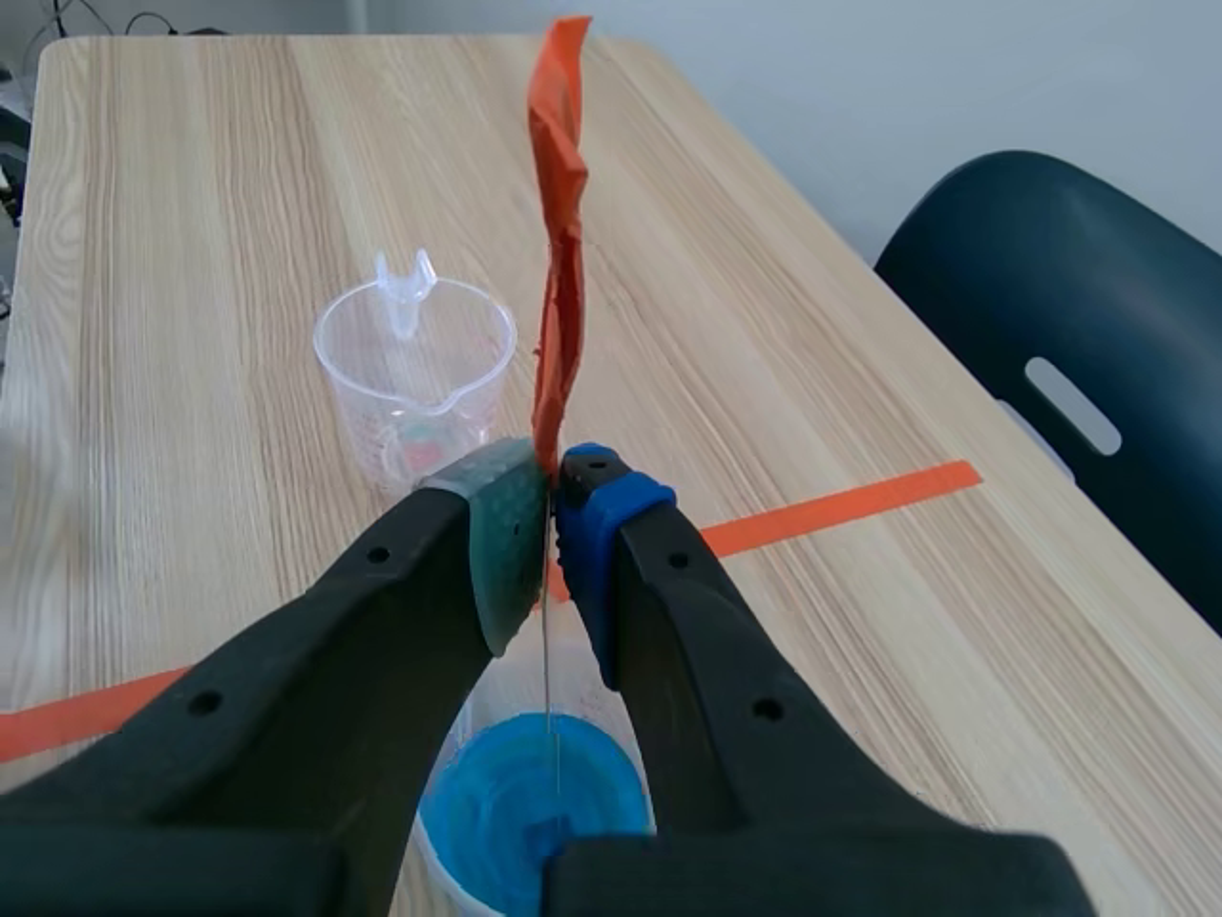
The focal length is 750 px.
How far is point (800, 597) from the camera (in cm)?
39.5
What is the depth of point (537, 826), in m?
0.294
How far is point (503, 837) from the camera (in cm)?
28.9
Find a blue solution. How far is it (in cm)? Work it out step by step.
Location: (493, 816)
Endpoints: (445, 868), (616, 742)
Size in the image = sqrt((616 - 445)^2 + (868 - 742)^2) = 212 px
Real size: about 7.7 cm
Distance from the camera = focal length * real size / size in the image = 750 * 7.7 / 212 = 27.2 cm
